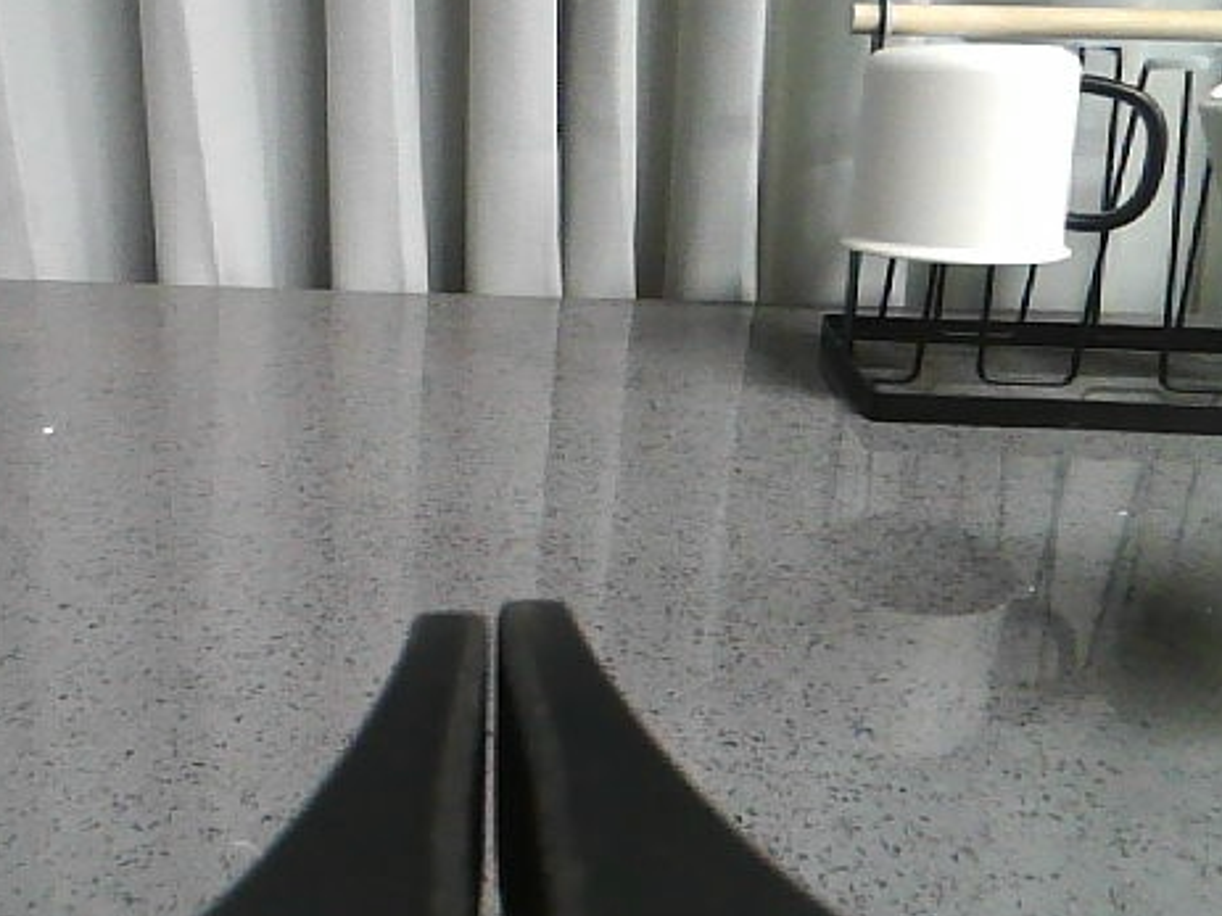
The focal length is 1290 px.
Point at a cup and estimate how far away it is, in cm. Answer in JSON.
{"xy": [969, 122], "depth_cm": 52.5}
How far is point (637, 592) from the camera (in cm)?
41.9
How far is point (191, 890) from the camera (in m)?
0.284
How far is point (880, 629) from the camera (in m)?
0.399
